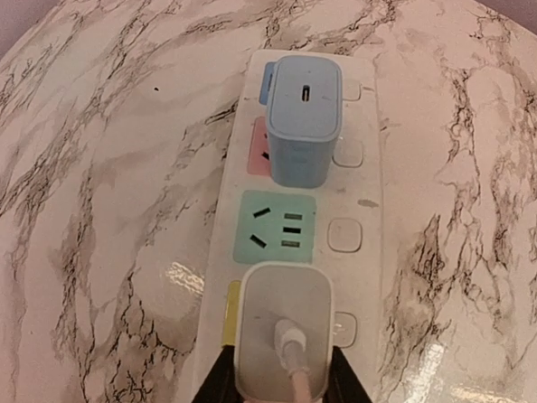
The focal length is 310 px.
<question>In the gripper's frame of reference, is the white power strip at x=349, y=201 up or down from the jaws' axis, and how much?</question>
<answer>1.2 inches up</answer>
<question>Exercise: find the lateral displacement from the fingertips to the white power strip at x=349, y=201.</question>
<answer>1.2 inches to the right</answer>
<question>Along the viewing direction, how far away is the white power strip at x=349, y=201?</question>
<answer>5.5 inches</answer>
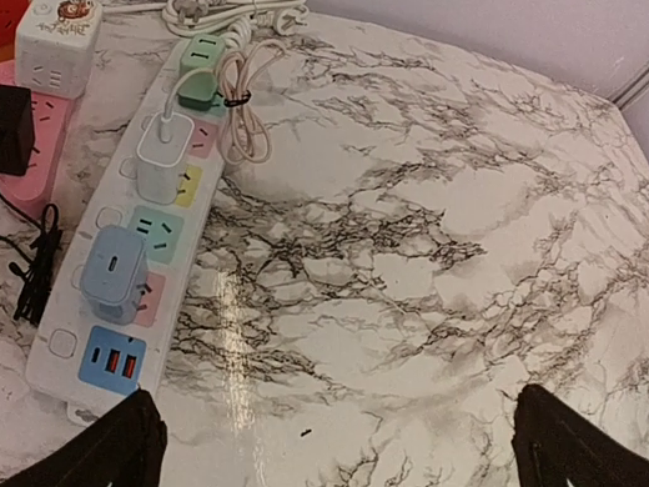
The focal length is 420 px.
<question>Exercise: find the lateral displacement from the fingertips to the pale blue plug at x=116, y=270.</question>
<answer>4.3 inches to the left</answer>
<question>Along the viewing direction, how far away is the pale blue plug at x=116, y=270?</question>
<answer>7.5 inches</answer>
